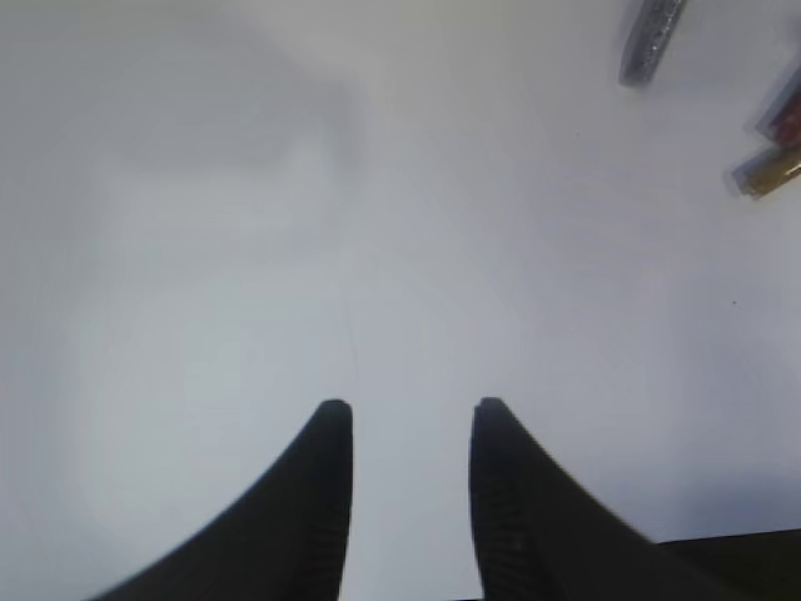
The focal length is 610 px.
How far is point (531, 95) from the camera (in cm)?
31.9
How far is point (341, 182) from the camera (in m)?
0.330
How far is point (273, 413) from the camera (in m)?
0.350
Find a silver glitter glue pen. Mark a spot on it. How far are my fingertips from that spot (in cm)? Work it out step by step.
Where the fingertips would meet: pixel (414, 461), depth ≈ 12.0 cm
Silver glitter glue pen: pixel (638, 74), depth ≈ 31.1 cm
Forward = object depth - fingertip depth = 31.1 - 12.0 = 19.1 cm
Right of the fingertips ≈ 11.7 cm
Down from the fingertips ≈ -13.8 cm
Straight-line distance = sqrt(forward^2 + right^2 + down^2) = sqrt(19.1^2 + 11.7^2 + (-13.8)^2) = 26.3 cm
